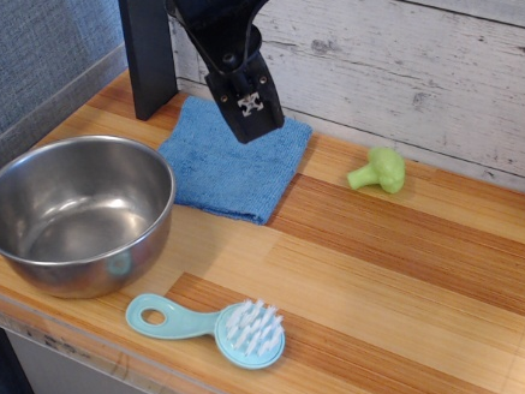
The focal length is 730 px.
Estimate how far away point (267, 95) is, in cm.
34.5
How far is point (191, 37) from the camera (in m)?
0.388
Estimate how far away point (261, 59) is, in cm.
33.5
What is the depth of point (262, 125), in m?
0.371
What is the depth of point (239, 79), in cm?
32.5
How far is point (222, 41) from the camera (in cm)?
32.4
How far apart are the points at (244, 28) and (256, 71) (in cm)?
2.0
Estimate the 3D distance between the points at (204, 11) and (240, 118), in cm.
5.5
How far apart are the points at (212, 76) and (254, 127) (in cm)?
4.2
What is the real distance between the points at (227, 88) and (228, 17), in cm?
3.2
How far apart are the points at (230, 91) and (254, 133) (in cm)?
4.0
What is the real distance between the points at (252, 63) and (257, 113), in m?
0.035
